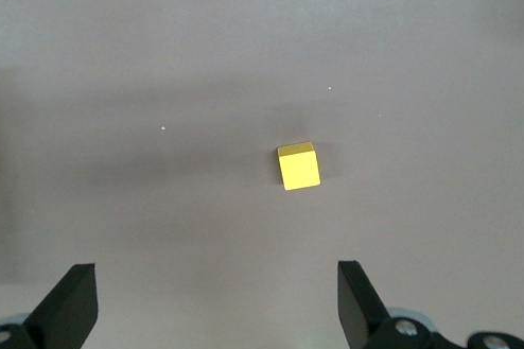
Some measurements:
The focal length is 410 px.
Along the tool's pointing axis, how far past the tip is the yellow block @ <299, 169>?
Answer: around 38.9cm
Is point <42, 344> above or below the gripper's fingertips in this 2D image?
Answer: below
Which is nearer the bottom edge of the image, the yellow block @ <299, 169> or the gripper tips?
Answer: the gripper tips
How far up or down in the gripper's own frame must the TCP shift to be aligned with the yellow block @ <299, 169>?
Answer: down by 5.2cm
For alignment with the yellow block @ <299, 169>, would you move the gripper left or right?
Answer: right
